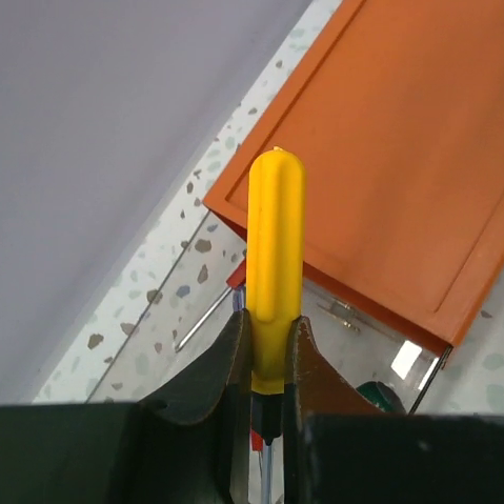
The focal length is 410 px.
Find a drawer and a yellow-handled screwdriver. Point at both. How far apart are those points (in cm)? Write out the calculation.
Drawer: at (358, 342), depth ≈ 33.7 cm
Yellow-handled screwdriver: at (276, 226), depth ≈ 13.2 cm
Difference across the image ≈ 9.9 cm
Depth difference = 33.7 - 13.2 = 20.5 cm
Distance = √(difference across the image² + depth difference²) = √(9.9² + 20.5²) = 22.8 cm
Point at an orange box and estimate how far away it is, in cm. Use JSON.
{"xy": [426, 147], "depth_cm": 21.8}
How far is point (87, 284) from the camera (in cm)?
44.3
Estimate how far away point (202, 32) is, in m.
0.429
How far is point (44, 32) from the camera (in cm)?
31.2
